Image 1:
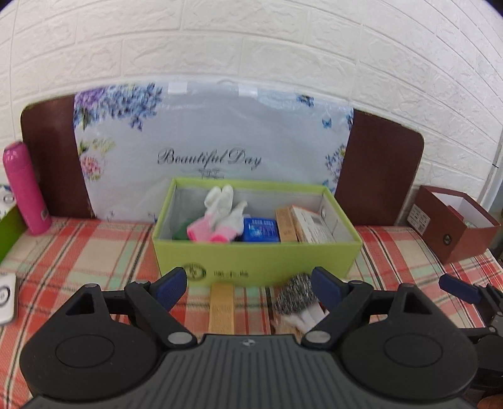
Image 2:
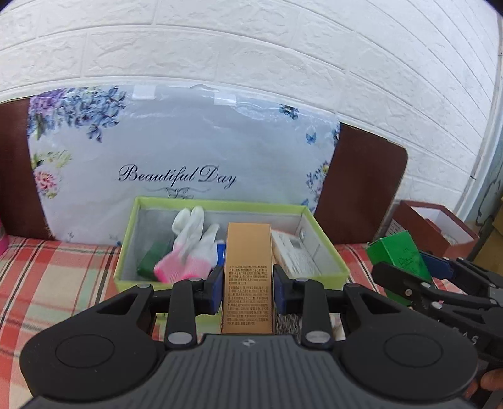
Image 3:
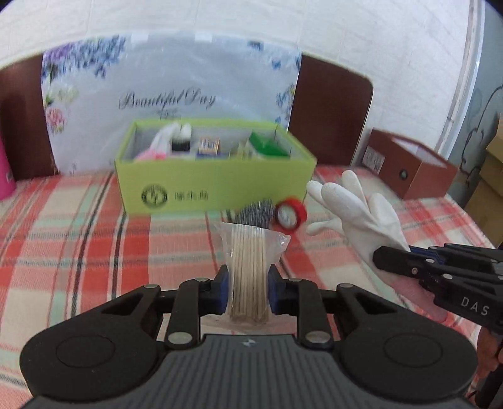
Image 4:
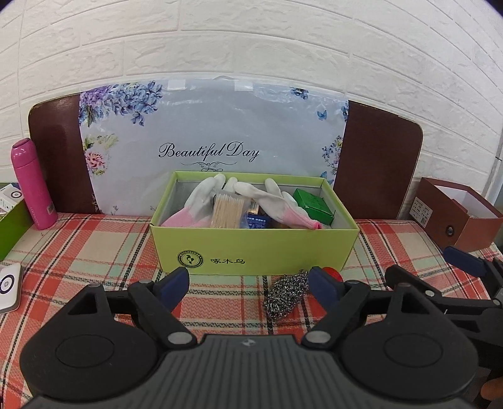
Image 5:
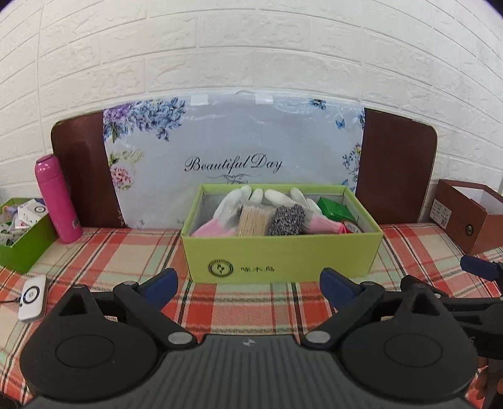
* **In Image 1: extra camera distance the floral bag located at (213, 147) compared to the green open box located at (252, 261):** 0.073 metres.
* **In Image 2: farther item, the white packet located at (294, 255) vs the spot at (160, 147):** The white packet located at (294, 255).
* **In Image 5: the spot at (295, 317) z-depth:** 0.277 metres.
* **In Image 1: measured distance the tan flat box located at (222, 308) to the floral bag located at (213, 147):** 0.239 metres.
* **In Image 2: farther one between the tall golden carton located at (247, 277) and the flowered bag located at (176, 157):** The flowered bag.
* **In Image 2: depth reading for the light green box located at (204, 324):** 0.250 metres.
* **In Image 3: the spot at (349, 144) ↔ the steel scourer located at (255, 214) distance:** 0.375 metres.
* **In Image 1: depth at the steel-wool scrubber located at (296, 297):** 0.267 metres.
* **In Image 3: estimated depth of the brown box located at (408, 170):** 0.435 metres.
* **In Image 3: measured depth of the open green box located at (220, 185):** 0.307 metres.
